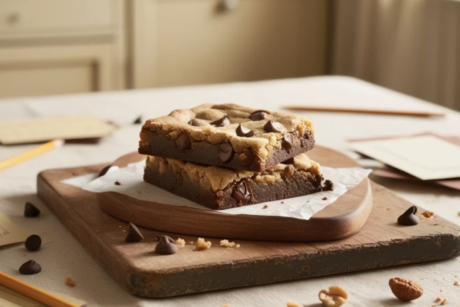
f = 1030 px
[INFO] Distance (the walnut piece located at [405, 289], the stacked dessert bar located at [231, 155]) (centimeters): 11
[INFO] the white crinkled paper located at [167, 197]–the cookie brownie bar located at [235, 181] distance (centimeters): 4
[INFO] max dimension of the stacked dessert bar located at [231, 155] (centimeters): 9
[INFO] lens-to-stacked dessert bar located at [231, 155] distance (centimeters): 50
